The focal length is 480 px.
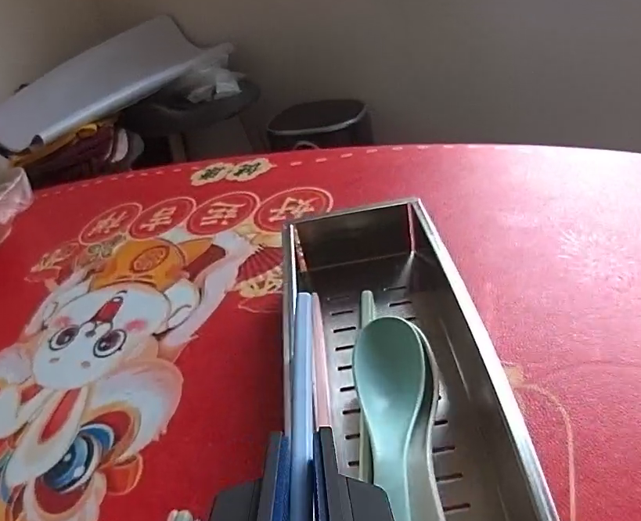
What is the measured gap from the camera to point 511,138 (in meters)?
1.16

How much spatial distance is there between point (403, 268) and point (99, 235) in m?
0.34

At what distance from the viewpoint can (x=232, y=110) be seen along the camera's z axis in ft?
3.51

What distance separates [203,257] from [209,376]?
14.2cm

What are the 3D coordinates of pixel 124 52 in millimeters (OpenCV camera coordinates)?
(-485, -551, 1089)

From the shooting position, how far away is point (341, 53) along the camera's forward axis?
116.0 centimetres

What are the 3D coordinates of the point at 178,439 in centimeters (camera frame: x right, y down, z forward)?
(-7.9, 9.7, 24.6)

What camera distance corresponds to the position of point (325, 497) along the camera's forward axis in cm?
8.6

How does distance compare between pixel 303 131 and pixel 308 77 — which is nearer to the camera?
pixel 303 131

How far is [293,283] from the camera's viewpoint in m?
0.28

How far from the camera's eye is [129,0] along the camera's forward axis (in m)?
1.18

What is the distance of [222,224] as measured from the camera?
44.5 cm

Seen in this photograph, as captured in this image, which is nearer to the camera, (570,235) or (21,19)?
(570,235)

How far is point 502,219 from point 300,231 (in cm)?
16.4

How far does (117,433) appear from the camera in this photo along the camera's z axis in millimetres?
255

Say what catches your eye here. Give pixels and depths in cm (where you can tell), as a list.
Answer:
- steel tray [511,432]: 17.1 cm
- single blue chopstick [304,378]
- green spoon [390,386]: 22.8 cm

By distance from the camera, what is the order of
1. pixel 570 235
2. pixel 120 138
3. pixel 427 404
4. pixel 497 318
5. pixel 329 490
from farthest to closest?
1. pixel 120 138
2. pixel 570 235
3. pixel 497 318
4. pixel 427 404
5. pixel 329 490

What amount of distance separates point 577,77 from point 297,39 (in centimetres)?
70.9
